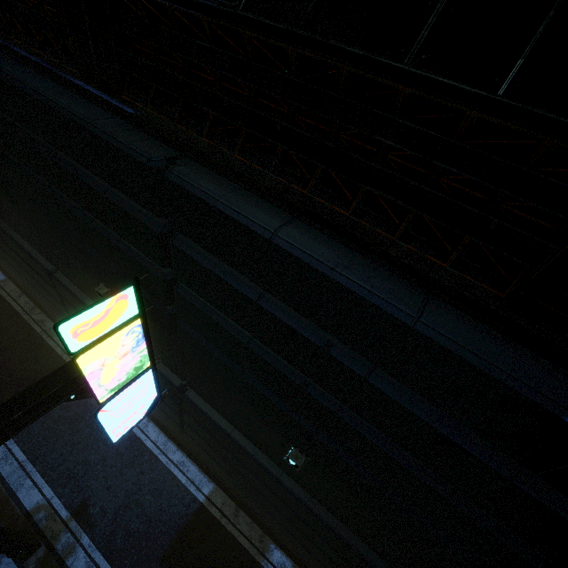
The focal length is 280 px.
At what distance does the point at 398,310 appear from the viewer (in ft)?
7.98

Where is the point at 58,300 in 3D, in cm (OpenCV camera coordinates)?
(-826, 60, 1038)

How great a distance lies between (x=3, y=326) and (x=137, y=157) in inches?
623

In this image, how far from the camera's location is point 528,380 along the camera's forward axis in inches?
84.0

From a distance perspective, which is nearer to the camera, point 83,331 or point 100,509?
point 83,331

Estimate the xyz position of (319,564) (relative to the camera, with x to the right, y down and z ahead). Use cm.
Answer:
(98, 788, 796)

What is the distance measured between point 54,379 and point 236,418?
5.44 metres

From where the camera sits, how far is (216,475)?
10891 millimetres

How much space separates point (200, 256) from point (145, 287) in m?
2.04

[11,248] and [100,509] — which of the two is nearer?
[100,509]

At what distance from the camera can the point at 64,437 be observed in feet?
36.2

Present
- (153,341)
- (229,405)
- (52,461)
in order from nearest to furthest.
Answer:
1. (229,405)
2. (153,341)
3. (52,461)

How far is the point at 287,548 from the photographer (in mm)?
10133

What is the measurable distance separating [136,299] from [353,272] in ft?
12.9

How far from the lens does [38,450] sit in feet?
34.8

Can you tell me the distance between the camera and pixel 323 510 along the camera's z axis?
20.5 ft

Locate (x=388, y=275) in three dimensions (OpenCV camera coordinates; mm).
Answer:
(981, -79, 2672)

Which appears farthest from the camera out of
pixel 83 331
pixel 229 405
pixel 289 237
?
pixel 229 405

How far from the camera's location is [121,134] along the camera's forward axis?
3.58 m

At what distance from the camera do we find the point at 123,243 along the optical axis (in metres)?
4.95

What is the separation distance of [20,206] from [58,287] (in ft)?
10.3

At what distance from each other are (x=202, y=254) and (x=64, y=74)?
350cm
